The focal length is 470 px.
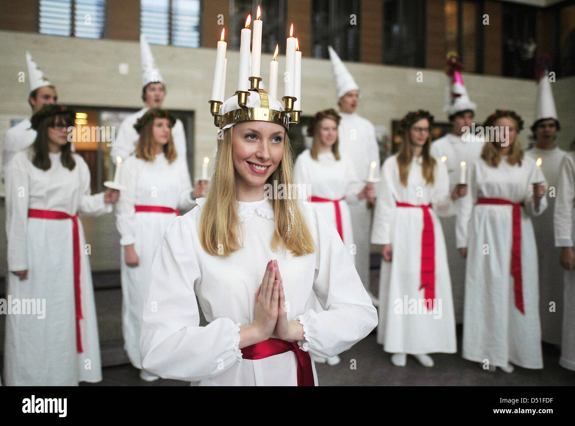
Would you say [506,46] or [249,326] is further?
[506,46]

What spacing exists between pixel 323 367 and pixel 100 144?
5983mm

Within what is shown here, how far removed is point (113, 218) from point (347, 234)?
16.8ft

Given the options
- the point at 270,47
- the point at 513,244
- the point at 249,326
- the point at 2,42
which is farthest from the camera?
the point at 270,47

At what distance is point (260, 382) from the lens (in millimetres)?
1565

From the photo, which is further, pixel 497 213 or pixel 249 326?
pixel 497 213

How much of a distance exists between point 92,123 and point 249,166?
7.07 m

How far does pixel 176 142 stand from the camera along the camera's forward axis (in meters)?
4.67

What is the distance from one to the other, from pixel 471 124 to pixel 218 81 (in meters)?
4.54

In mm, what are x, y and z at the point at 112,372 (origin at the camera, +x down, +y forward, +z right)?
(1246, 3625, -1364)

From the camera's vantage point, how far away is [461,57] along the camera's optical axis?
992 cm

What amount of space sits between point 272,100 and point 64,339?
2.48 meters

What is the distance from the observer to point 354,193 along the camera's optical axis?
425cm

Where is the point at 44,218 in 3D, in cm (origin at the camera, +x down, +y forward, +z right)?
(4, 311, -163)

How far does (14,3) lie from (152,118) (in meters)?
5.36

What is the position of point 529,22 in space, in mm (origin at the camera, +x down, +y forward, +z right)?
(-4252, 10359, 5385)

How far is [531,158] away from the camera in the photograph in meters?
3.83

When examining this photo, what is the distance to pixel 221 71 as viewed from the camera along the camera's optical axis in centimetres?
151

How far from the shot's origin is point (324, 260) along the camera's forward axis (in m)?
1.67

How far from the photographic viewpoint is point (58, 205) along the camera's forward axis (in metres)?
3.15

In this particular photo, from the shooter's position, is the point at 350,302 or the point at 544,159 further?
the point at 544,159

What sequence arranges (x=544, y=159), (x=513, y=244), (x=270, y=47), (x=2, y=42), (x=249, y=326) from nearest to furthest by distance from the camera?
(x=249, y=326) < (x=513, y=244) < (x=544, y=159) < (x=2, y=42) < (x=270, y=47)
